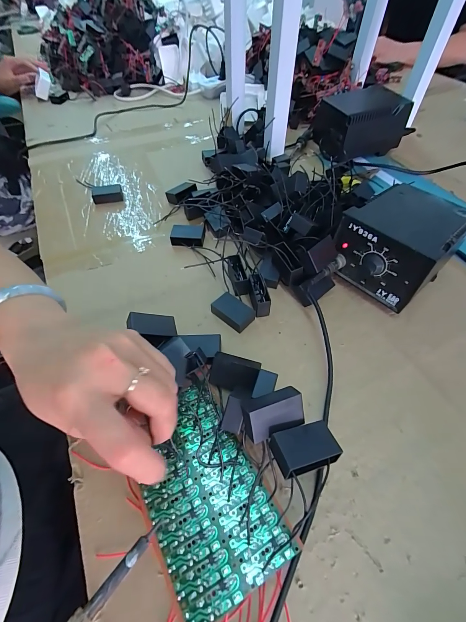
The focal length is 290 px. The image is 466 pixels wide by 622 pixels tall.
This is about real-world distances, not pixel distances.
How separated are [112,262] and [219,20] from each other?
0.906m

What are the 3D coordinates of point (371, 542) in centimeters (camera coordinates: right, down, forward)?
(10.9, 18.3, 22.2)

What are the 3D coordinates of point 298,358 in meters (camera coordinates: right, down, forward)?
(0.074, 0.054, 0.323)

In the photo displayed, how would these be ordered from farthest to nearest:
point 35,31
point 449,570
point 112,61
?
point 35,31 → point 112,61 → point 449,570

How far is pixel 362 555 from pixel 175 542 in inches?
5.68

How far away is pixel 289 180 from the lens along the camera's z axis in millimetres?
394

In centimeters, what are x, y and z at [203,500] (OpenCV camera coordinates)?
(-2.4, 15.4, 23.0)

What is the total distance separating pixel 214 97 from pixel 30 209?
643 mm

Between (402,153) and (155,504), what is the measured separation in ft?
2.458

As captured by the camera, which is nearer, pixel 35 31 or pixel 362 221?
pixel 362 221

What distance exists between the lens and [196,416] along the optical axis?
0.272 m

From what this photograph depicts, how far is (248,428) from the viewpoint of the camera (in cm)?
22.4

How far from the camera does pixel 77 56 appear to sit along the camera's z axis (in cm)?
81.5

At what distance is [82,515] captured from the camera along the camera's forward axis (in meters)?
0.232

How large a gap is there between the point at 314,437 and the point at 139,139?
0.715 meters

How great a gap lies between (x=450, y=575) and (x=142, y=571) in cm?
23.1

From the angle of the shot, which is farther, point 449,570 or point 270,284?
point 270,284

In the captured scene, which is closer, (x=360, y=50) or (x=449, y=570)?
(x=449, y=570)

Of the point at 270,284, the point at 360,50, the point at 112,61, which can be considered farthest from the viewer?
the point at 112,61

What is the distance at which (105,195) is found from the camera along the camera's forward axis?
1.605ft

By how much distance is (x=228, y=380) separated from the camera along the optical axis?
0.287m

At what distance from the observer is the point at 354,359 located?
1.052 ft

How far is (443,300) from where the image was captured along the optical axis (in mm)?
374
